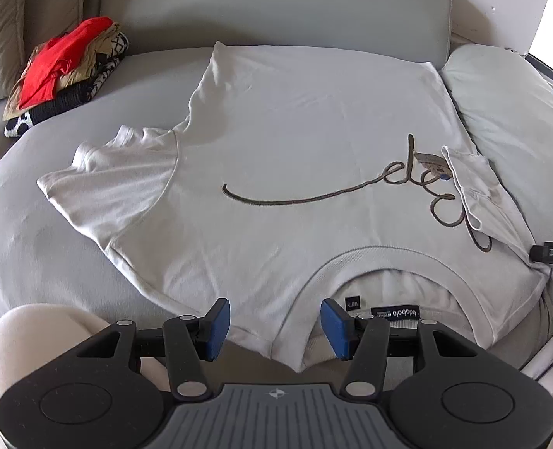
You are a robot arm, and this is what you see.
Prompt: Find the depth of the surface at (296, 99). [cm]
Response: The camera depth at the surface at (296, 99) is 36.8 cm.

Prompt: How far from the camera would you say the surface at (447, 353) is? [cm]
Response: Judging by eye, the surface at (447, 353) is 7.2 cm from the camera.

Prompt: Quick check: how far is the surface at (296, 99) from the surface at (447, 353)? [cm]
Response: Taking depth into account, the surface at (296, 99) and the surface at (447, 353) are 36.6 cm apart.

Prompt: Which object, the surface at (406, 285) or the surface at (483, 209), has more distance to the camera?
Response: Comparing how far the surface at (406, 285) and the surface at (483, 209) are from the camera, the farther is the surface at (483, 209).

Prompt: For this image, determine the depth of the surface at (166, 138). [cm]
Response: The range from the camera to the surface at (166, 138) is 29.1 cm.

Prompt: What's the camera's distance to the surface at (101, 129)? [cm]
Response: Relative to the camera, the surface at (101, 129) sits at a depth of 33.2 cm.

Prompt: From this vantage point, how far off is the surface at (365, 229)? [cm]
Response: The surface at (365, 229) sits 22.5 cm from the camera.

